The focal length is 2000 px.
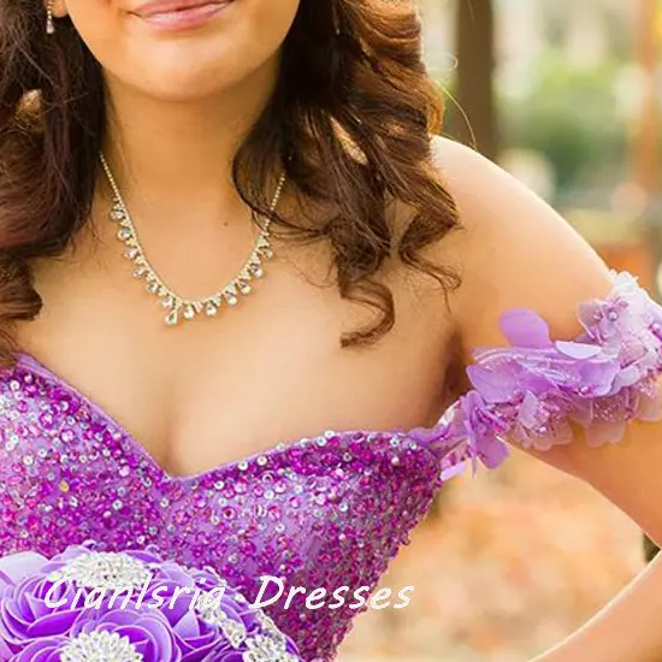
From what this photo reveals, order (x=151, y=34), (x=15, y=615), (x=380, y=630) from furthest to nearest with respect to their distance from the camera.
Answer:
(x=380, y=630)
(x=151, y=34)
(x=15, y=615)

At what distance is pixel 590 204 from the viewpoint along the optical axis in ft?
55.1

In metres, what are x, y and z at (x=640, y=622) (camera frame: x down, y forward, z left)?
(0.34, 2.36, -0.36)

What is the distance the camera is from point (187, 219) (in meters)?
2.54

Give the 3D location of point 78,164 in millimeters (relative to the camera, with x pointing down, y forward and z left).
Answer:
(-213, 2534, 322)

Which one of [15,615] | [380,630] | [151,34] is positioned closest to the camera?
[15,615]

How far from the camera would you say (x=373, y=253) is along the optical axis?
2516 millimetres

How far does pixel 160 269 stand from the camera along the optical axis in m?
2.50

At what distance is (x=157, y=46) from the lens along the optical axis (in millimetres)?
2305

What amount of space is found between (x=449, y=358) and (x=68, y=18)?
0.66 metres

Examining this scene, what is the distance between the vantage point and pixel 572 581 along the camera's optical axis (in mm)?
7828

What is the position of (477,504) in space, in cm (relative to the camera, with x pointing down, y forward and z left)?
(79, 917, -67)

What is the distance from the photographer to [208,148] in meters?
2.54

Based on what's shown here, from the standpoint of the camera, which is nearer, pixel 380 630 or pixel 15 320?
pixel 15 320

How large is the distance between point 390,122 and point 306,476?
20.2 inches

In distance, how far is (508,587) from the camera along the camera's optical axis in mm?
7722

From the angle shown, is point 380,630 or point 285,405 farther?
point 380,630

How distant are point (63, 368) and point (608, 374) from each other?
656 mm

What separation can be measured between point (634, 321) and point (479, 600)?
203 inches

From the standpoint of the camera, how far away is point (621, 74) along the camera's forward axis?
3503 centimetres

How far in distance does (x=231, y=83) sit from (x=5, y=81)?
34cm

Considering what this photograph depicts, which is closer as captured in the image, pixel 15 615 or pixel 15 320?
pixel 15 615

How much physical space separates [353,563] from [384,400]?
207 mm
